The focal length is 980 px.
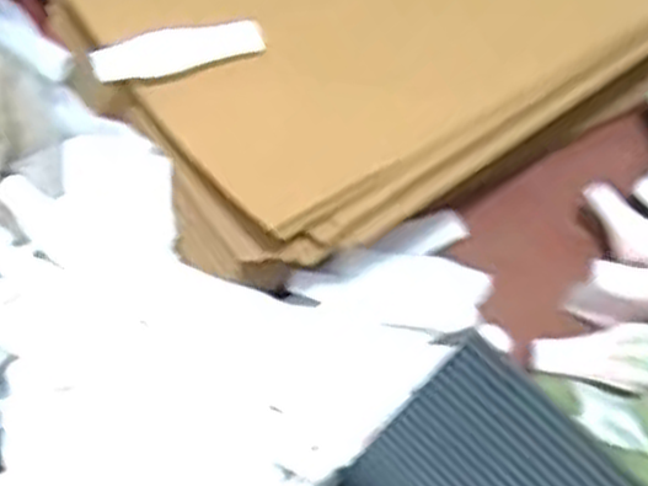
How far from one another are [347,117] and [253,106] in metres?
0.08

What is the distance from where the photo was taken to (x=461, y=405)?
0.33 metres

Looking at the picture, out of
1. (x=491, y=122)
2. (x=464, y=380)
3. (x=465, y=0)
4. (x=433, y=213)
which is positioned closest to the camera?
(x=464, y=380)

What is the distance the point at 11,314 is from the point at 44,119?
123mm

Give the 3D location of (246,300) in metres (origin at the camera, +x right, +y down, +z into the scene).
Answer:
(-0.042, 0.031, 0.528)

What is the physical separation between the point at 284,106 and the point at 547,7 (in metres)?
0.21

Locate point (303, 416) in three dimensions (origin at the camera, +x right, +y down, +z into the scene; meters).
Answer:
(-0.011, 0.091, 0.511)

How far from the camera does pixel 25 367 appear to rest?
51.2 centimetres

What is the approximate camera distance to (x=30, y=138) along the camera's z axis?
565mm

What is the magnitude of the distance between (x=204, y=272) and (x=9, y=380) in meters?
0.12

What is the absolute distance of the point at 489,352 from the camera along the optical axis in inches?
12.75

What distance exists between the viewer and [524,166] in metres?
0.61

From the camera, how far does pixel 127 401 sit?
0.50 meters

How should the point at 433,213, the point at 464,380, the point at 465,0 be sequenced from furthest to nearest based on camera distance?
the point at 465,0
the point at 433,213
the point at 464,380

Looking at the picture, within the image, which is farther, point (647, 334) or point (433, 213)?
point (433, 213)

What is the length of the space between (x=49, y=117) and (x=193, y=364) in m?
0.18

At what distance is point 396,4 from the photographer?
70.2 cm

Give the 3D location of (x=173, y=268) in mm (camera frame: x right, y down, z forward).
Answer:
(-80, 14, 521)

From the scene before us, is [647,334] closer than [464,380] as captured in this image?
No

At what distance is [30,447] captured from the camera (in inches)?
19.59

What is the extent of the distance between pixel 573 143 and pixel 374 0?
0.17m

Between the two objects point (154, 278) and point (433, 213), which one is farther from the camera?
point (433, 213)

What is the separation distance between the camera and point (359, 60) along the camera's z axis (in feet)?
2.34
